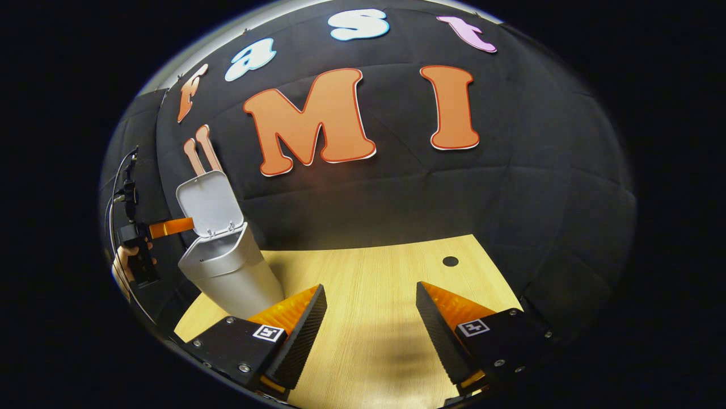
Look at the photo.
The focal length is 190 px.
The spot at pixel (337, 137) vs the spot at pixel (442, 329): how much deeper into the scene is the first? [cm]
34.9 cm
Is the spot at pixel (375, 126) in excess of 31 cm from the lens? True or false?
True
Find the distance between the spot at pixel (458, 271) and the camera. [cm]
44.5 cm
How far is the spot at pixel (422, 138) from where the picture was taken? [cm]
41.6 cm
